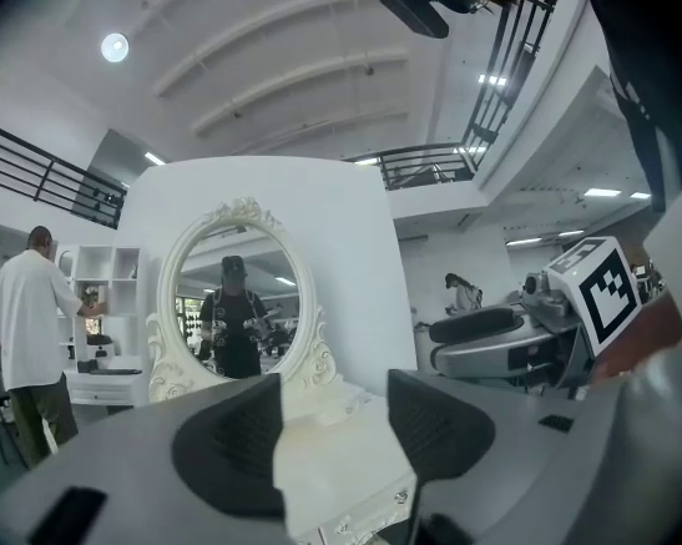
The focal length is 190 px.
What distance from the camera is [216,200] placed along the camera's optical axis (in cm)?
128.3

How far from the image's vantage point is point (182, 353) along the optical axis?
0.410 meters

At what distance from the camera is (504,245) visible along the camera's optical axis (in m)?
3.485

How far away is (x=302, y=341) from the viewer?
647 mm

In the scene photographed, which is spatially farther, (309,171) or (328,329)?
(309,171)

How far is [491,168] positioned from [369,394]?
9.505 ft

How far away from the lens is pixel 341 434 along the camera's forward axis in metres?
0.451

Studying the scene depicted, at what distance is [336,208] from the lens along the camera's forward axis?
1115mm

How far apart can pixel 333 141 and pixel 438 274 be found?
4227 millimetres

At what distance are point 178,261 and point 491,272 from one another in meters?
4.703

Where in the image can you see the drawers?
[358, 523]

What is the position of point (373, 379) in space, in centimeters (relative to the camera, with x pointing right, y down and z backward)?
(17.5, 56.0, -89.4)

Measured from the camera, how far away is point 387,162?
9.773 ft

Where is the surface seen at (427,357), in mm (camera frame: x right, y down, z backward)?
(1361, 1312, -2659)

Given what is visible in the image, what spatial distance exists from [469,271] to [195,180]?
4.560 meters

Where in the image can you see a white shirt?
[29,331]

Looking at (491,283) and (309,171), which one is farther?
(491,283)

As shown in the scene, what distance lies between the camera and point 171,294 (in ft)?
1.400
